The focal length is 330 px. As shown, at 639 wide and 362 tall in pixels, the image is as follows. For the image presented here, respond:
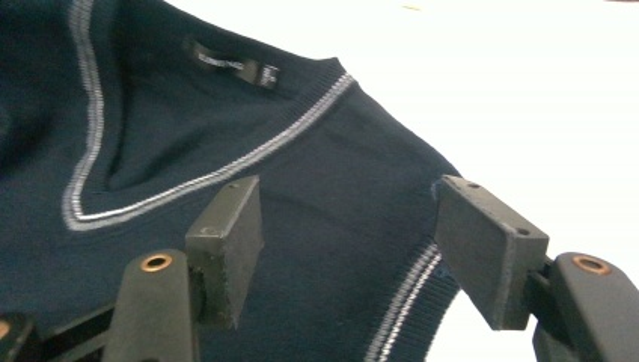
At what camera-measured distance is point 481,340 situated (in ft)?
0.47

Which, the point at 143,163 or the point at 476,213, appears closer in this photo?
the point at 476,213

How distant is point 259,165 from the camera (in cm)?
19.7

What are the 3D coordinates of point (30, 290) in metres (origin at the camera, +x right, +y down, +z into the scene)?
(-0.153, 0.058, 0.173)

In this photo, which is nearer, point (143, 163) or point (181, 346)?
point (181, 346)

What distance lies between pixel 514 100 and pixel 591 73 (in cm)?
5.7

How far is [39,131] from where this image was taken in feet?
0.75

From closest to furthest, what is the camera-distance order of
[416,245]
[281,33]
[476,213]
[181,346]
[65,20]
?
[181,346], [476,213], [416,245], [65,20], [281,33]

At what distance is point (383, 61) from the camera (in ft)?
0.82

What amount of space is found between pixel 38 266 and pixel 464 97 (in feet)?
0.91

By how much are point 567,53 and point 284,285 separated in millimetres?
247

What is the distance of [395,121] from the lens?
0.20m

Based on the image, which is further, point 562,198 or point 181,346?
point 562,198

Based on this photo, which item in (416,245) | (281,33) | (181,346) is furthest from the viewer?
(281,33)

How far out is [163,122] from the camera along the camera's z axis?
0.22 m

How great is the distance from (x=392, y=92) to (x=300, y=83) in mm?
65

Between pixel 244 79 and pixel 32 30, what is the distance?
13.2 cm

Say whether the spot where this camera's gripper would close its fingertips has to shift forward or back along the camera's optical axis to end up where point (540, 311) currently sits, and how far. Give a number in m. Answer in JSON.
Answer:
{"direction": "back", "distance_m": 0.046}

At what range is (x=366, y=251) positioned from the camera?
6.38 inches

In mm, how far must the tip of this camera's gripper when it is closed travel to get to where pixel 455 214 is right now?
36

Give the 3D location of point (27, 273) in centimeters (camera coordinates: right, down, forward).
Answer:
(-15.9, 5.1, 17.8)

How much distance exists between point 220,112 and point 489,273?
19.1cm

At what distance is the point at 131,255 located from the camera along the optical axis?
176 mm

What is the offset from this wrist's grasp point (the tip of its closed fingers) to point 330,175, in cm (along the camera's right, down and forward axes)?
(-0.2, -0.9, 7.7)

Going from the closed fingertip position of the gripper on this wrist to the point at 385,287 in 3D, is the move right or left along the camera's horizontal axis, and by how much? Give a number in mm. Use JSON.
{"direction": "right", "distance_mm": 21}

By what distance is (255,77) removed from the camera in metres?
0.23

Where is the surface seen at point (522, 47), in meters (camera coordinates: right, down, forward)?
(0.148, -0.097, 0.237)
